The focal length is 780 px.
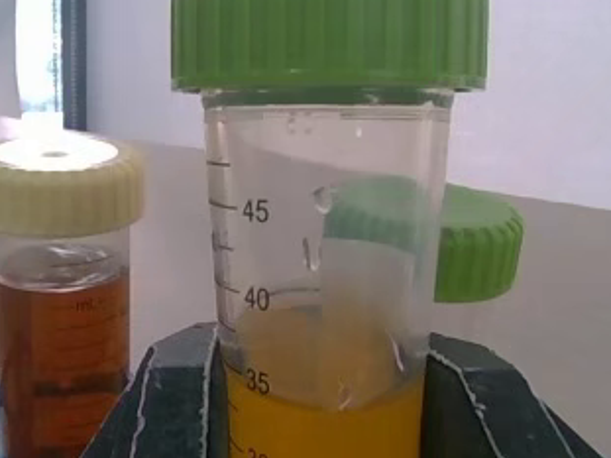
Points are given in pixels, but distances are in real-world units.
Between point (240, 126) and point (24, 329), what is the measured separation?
0.093m

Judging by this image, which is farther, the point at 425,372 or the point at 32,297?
the point at 32,297

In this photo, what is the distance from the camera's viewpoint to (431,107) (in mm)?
77

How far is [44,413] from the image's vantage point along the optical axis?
155mm

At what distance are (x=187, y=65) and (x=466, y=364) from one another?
0.042 metres

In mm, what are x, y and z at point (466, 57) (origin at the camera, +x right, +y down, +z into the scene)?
(15, -16, 75)

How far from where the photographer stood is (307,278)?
7.7 cm

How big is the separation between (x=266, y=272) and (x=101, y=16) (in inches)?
37.74

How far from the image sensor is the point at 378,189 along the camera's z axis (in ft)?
0.250

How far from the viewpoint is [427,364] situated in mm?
88

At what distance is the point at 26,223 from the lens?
143 millimetres

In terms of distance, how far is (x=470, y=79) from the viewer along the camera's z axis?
7.6cm

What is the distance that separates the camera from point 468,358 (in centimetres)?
8.5

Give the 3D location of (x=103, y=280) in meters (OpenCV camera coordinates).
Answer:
(-0.040, 0.010, 0.152)

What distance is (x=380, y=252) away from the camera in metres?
0.077

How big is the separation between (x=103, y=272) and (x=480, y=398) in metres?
0.095

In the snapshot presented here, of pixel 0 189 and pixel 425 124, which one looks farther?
pixel 0 189

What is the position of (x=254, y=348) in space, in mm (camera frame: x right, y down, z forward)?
(-5, 13, 81)

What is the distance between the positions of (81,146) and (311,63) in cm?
10.0

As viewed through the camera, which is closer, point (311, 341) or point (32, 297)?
point (311, 341)
